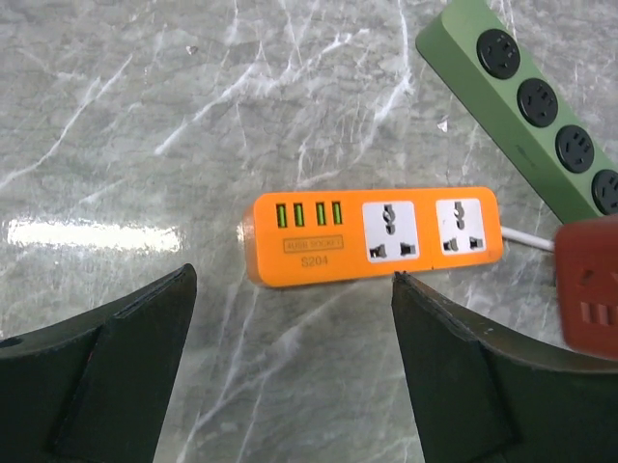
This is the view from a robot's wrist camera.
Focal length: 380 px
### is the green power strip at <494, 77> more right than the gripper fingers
Yes.

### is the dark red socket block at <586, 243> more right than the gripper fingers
Yes.

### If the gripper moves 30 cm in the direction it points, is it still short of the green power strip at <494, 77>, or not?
No.

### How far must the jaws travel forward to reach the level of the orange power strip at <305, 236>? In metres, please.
Something like 0.044 m.

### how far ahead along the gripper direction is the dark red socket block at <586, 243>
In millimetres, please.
Roughly 13 mm.

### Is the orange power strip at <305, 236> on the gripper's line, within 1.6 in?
Yes.

